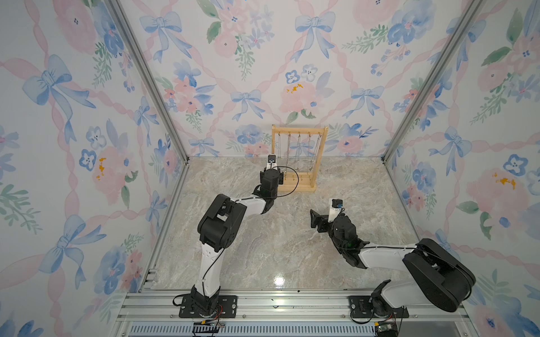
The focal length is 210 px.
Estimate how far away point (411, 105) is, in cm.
99.9
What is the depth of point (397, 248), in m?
0.544
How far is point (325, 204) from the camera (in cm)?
104.3
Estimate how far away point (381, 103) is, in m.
1.008
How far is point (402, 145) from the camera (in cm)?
112.9
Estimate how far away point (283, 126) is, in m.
1.102
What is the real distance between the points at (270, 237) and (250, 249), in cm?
10.0
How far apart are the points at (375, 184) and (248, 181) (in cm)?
68.1
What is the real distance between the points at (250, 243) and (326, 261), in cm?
32.7
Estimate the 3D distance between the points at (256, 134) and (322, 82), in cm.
41.9
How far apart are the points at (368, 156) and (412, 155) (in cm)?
24.8
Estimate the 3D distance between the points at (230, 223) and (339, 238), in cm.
37.9
